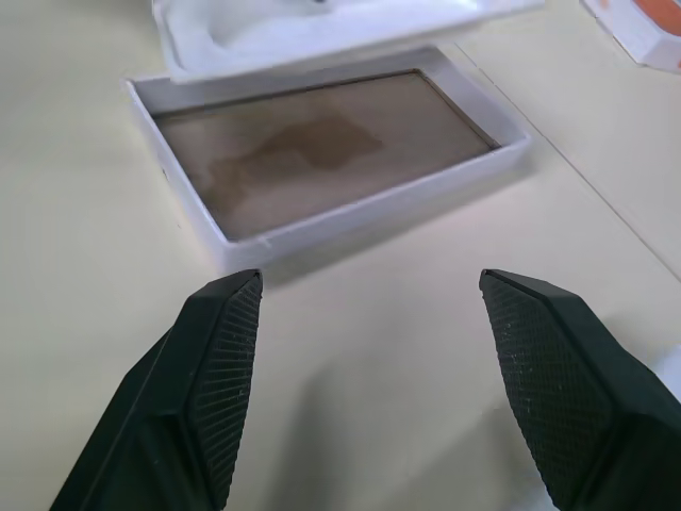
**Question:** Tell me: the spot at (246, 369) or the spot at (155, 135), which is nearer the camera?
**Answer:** The spot at (246, 369).

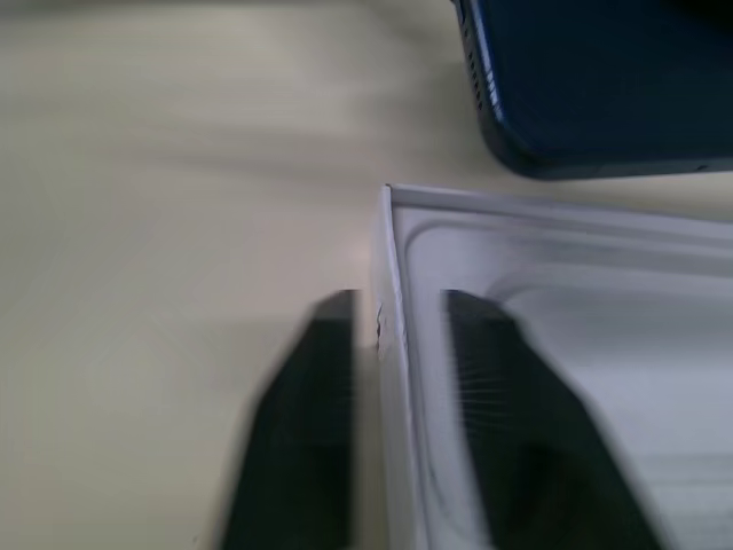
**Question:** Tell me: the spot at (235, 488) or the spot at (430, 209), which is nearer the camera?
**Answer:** The spot at (235, 488).

